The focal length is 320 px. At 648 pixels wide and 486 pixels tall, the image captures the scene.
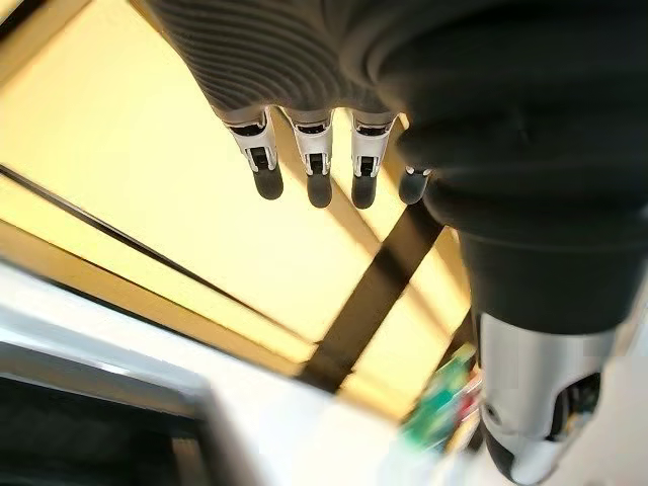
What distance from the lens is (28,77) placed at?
0.259 m

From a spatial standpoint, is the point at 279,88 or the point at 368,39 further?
the point at 279,88

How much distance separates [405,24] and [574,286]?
5.3cm

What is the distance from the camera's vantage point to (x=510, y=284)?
0.212ft

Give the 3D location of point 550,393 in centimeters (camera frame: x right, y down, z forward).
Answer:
(4.9, 3.0, 7.1)

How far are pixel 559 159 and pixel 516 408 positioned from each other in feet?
0.198

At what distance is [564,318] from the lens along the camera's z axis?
62 millimetres

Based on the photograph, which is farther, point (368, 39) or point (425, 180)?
point (425, 180)

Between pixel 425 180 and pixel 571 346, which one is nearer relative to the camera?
pixel 571 346

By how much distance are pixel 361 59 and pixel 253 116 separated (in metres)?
0.059

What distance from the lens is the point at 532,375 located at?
0.071 metres

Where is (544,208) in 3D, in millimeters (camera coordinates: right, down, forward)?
(36, -9, 53)

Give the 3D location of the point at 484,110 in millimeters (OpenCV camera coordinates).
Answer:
(24, -23, 49)

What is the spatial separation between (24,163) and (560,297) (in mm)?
388

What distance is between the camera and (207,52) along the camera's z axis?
7.1 centimetres

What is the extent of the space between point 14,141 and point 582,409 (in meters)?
0.403

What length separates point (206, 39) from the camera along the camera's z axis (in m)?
0.068

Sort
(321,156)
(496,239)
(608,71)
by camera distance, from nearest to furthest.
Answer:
(608,71)
(496,239)
(321,156)

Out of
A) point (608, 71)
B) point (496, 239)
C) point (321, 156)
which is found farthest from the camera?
point (321, 156)

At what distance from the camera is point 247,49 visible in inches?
2.67

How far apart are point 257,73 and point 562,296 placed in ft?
0.266

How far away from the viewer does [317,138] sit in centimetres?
14.2

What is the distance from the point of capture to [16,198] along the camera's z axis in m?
0.280
